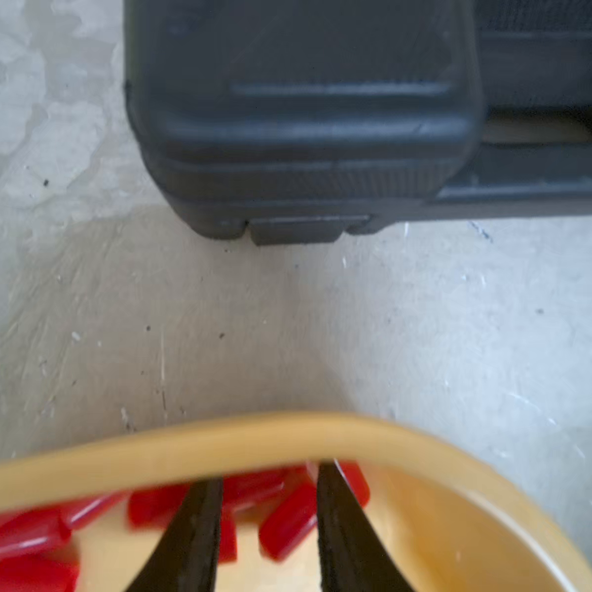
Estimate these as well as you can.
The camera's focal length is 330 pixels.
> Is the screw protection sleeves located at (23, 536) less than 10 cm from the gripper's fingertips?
yes
